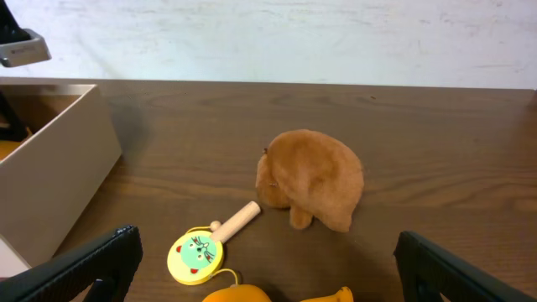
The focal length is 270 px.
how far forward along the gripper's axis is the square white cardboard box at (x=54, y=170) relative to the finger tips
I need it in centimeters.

14.5

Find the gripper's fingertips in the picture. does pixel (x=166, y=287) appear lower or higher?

Lower

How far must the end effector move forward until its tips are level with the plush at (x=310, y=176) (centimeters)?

14.2

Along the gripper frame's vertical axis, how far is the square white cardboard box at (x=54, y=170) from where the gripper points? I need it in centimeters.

down by 5.0

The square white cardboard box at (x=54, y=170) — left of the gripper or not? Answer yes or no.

Yes

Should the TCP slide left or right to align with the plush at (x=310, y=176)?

right

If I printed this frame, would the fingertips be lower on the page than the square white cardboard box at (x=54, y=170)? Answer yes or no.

Yes

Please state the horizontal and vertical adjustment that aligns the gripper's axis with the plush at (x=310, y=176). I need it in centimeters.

right by 3.9; down by 5.3

